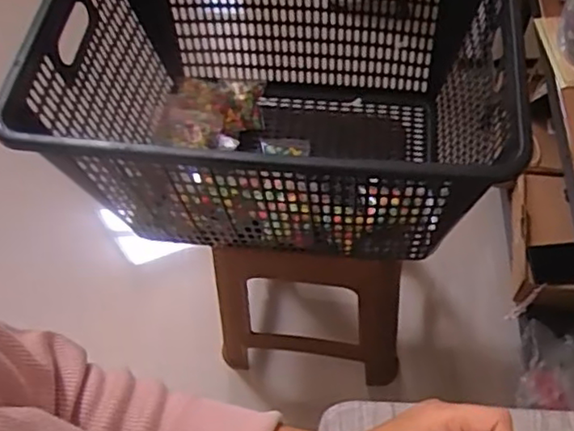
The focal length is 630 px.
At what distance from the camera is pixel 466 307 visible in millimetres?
1670

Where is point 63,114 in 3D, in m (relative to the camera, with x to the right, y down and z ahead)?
(-0.272, -0.125, 0.809)

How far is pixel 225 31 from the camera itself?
104.3 centimetres

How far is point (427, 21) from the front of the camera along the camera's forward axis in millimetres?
965

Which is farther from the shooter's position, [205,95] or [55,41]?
[205,95]

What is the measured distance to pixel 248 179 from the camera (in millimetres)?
685

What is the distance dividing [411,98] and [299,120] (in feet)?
0.635

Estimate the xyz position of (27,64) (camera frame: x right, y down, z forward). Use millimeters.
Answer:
(-284, -168, 730)

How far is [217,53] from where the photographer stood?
3.532 feet

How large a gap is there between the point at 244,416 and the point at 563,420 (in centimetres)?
29.9

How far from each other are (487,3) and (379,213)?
15.19 inches

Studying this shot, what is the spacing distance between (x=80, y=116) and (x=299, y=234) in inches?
12.72

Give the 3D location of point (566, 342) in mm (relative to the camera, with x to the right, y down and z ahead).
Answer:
(536, 242, 1162)

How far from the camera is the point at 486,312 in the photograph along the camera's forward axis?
1.645 meters

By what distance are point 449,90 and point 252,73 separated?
0.333 m

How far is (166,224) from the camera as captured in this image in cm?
86.6

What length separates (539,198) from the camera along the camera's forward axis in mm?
1356

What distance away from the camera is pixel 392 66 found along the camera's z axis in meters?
1.041

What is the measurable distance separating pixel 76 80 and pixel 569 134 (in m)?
0.726
